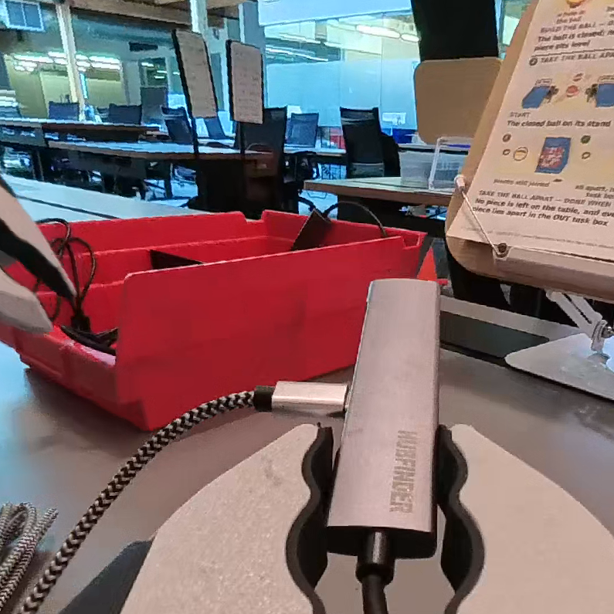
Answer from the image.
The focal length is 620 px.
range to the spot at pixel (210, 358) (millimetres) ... 429
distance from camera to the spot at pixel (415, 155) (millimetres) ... 2612
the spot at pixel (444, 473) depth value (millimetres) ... 116
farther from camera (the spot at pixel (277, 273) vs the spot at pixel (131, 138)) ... spot at pixel (131, 138)
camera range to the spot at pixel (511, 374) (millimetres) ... 521
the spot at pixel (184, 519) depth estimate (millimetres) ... 97
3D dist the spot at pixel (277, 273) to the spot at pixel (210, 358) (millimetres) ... 74
